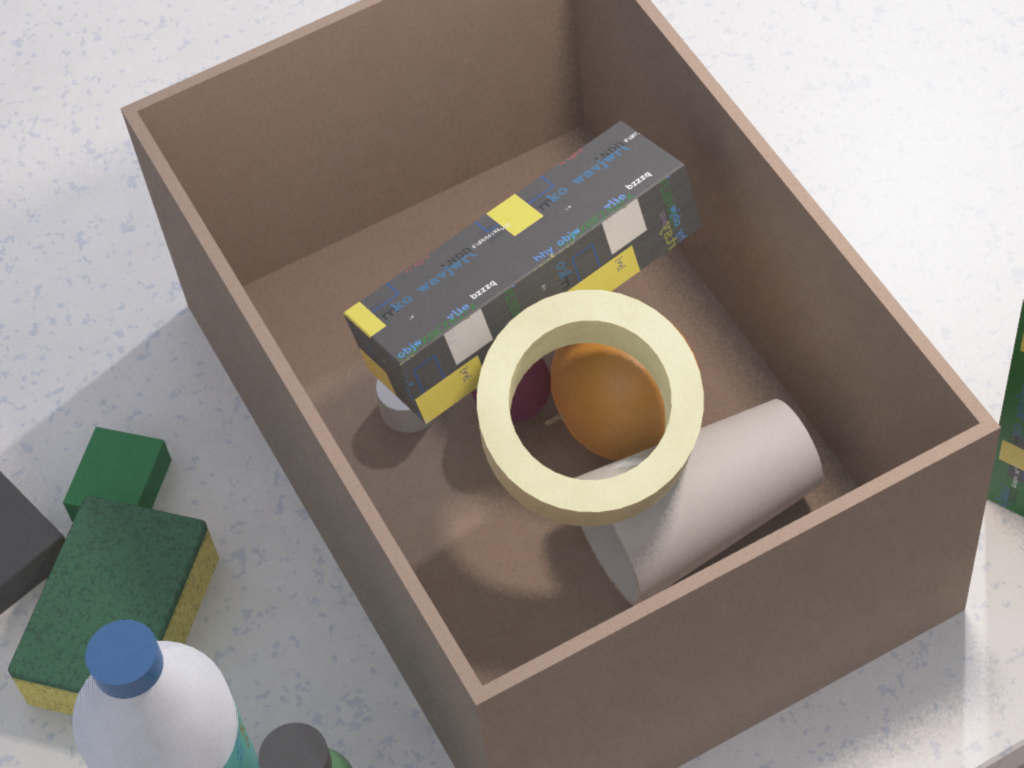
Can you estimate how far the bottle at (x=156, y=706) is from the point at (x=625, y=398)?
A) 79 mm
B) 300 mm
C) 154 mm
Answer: B) 300 mm
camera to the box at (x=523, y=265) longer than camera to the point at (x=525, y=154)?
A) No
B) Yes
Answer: A) No
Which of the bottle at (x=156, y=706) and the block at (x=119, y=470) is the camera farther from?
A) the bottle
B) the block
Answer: B) the block
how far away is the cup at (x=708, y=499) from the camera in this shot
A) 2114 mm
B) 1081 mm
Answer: B) 1081 mm
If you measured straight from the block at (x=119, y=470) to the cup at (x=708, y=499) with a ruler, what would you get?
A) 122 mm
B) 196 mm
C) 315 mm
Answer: C) 315 mm
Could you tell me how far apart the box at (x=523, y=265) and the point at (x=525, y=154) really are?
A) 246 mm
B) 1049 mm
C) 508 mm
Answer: A) 246 mm
